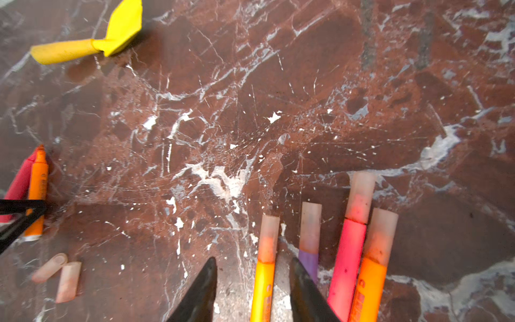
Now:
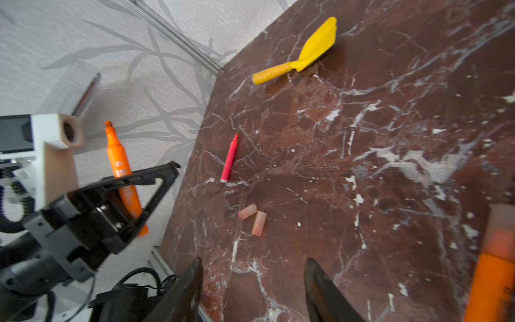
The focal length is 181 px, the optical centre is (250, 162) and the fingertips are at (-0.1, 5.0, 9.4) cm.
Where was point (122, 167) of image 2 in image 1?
out of view
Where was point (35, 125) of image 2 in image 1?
out of view
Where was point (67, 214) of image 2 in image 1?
out of view
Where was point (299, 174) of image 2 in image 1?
[119, 200]
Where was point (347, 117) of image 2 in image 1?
[164, 126]
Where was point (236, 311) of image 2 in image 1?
out of view
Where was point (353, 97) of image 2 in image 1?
[169, 103]
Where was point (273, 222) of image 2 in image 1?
[91, 273]
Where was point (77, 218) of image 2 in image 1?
out of view
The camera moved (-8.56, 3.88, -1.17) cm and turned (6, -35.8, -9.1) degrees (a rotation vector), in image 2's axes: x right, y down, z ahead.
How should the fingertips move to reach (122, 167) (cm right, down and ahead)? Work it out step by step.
Match in image 1: out of view, so can't triangulate
Depth ~ 18.6 cm
Right of the camera = (x - centre x) * depth / focal length = (122 - 250) * 18.6 / 181 = -13.2 cm
Down from the camera = (y - centre y) * depth / focal length = (167 - 162) * 18.6 / 181 = 0.5 cm
From the fingertips = (right, down, depth) - fingertips = (-13.2, 0.5, 18.6) - (-0.1, 5.0, 9.4) = (-13.1, -4.5, 9.2) cm
Is that point where the fingertips would close? no
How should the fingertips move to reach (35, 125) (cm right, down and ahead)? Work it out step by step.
Match in image 1: out of view, so can't triangulate
Depth ~ 15.9 cm
Right of the camera ~ -18.9 cm
Down from the camera ~ -3.1 cm
From the fingertips = (right, down, depth) - fingertips = (-18.9, -3.1, 15.9) - (-0.1, 5.0, 9.4) = (-18.8, -8.1, 6.5) cm
Is that point where the fingertips would close? no
